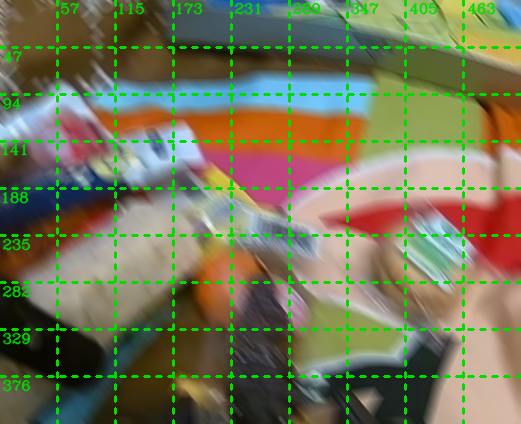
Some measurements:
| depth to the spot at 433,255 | 0.21 m |
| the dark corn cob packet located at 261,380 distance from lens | 0.14 m |
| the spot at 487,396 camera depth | 0.17 m |
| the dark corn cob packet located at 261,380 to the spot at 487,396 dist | 0.11 m |
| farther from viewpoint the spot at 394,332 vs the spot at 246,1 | The spot at 246,1 |
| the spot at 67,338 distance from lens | 0.13 m |
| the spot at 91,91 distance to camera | 0.34 m |
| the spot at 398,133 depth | 0.28 m |
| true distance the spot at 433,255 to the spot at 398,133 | 0.10 m |
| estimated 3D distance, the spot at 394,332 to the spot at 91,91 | 0.28 m |
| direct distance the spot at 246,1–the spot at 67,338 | 0.39 m |
